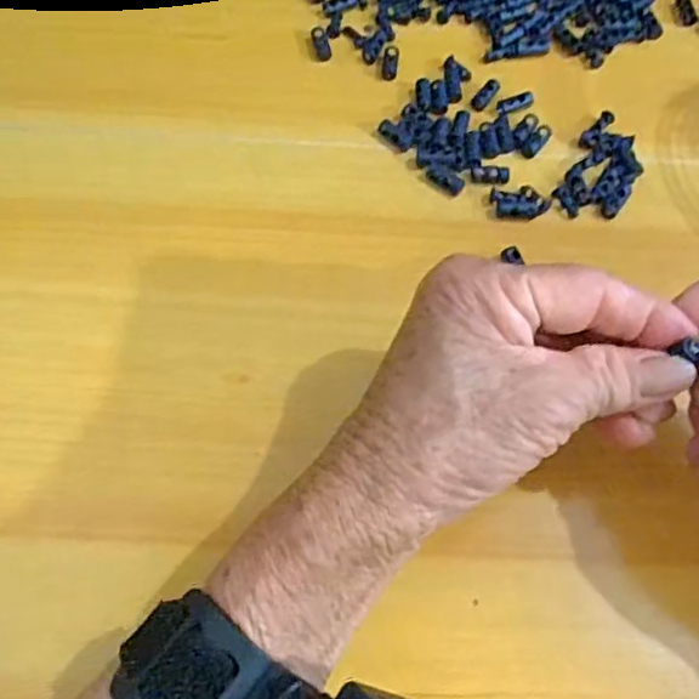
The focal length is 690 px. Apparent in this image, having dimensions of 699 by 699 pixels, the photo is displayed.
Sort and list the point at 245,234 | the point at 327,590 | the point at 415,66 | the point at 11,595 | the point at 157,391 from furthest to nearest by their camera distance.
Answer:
the point at 415,66
the point at 245,234
the point at 157,391
the point at 11,595
the point at 327,590

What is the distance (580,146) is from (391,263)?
12.1 centimetres

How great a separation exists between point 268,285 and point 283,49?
146 mm

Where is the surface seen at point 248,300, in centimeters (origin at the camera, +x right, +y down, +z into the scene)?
(-4.4, -2.1, 30.1)

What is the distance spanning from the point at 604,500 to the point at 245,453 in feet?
0.469

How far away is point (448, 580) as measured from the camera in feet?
0.832

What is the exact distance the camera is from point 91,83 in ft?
1.153

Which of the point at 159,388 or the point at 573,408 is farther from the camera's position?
the point at 159,388

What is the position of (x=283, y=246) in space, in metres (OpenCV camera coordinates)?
(-0.030, -0.046, 0.312)

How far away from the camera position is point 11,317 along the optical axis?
29.1cm

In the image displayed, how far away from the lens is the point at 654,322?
225 mm

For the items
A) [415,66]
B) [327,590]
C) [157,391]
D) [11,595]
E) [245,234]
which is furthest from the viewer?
[415,66]

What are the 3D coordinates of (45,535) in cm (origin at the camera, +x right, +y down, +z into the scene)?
(-11.3, 6.9, 25.6)

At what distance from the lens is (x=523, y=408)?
20.4 centimetres

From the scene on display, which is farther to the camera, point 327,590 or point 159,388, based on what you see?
point 159,388

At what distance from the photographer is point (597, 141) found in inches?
13.57

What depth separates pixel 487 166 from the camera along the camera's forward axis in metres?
0.336

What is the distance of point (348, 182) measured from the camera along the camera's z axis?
0.331 m

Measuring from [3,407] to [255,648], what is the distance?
153 mm

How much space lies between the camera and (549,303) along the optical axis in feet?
0.715

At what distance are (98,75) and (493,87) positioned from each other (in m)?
0.203

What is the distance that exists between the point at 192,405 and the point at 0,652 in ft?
0.355

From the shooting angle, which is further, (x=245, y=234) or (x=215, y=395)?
(x=245, y=234)
